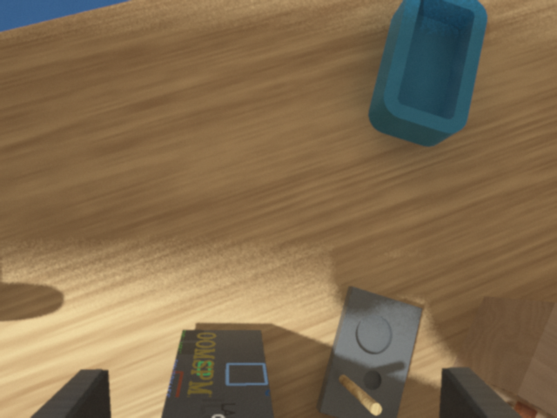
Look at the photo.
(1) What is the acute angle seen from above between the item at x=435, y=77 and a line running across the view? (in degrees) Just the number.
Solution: 75
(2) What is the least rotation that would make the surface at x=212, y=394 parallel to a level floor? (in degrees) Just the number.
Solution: 71
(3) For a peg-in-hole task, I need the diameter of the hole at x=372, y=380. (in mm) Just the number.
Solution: 11
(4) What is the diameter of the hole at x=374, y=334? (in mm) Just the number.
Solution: 22
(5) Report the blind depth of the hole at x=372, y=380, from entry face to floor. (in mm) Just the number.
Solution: 4
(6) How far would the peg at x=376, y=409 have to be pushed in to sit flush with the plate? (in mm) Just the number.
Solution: 53
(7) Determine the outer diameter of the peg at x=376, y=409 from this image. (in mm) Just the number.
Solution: 5
